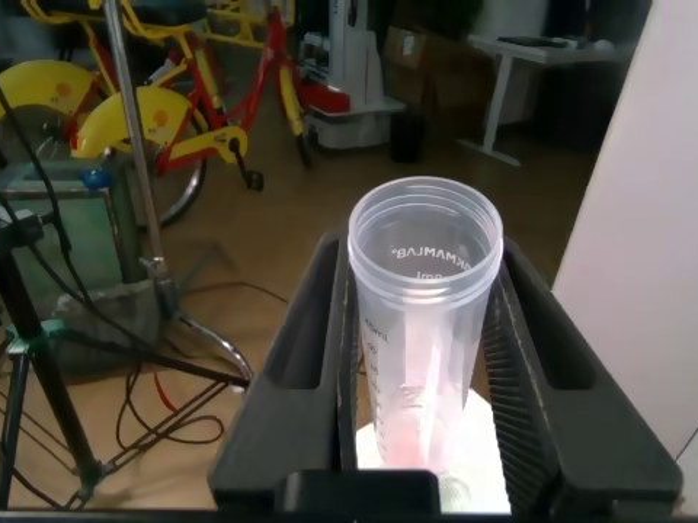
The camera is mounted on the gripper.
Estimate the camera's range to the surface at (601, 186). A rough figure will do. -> It's roughly 86 cm from the lens.
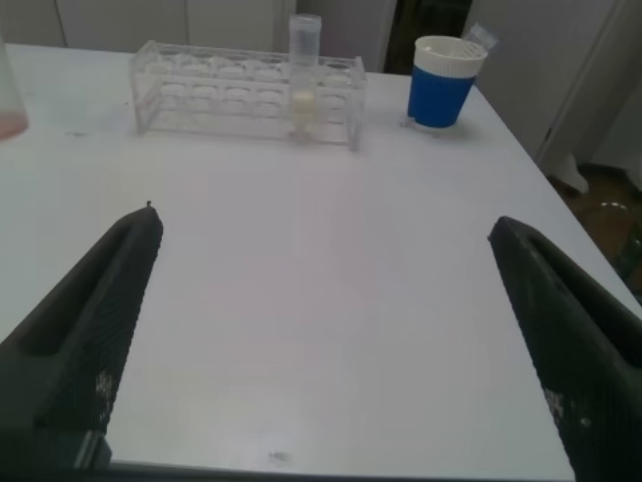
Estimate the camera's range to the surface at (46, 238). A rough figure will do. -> It's roughly 32 cm from the lens.
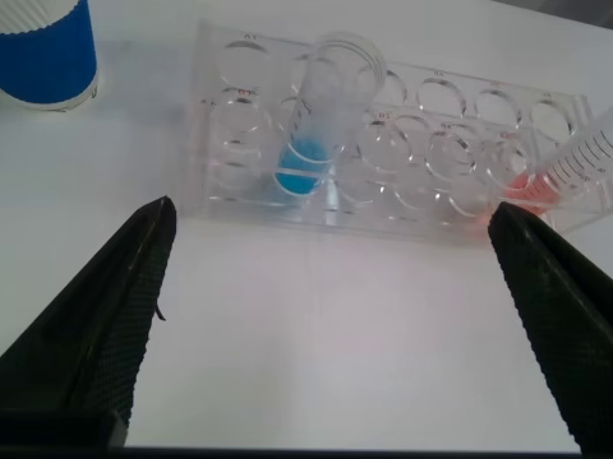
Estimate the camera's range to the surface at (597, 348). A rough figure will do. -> It's roughly 8 cm from the lens.
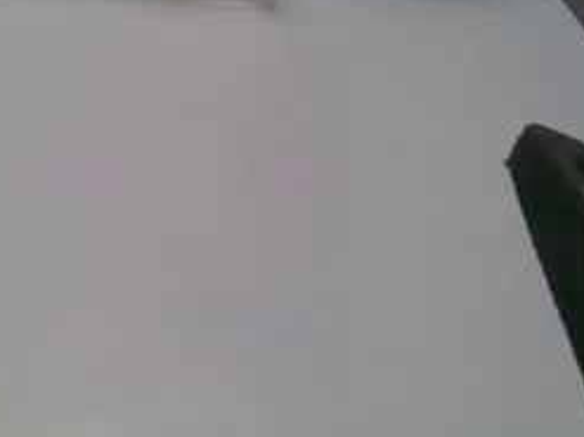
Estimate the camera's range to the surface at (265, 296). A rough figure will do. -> It's roughly 30 cm from the lens.
